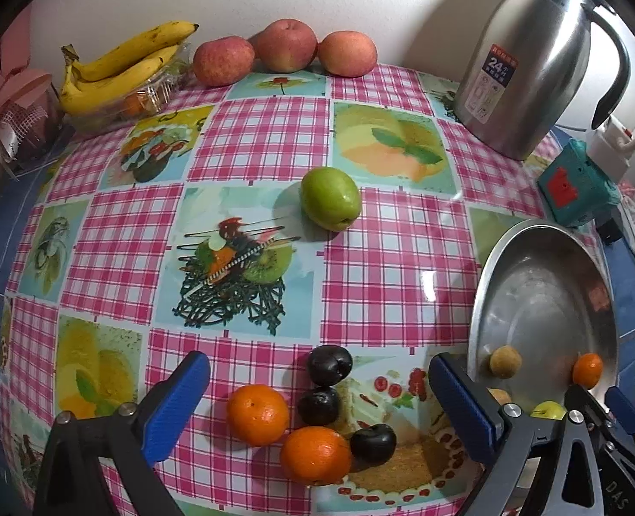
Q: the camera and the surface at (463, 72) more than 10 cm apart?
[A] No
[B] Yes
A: B
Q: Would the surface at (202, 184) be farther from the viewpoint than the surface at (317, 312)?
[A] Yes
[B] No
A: A
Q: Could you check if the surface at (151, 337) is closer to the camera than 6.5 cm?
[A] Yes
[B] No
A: B
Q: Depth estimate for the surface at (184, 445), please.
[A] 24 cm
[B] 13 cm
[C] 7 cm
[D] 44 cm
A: B
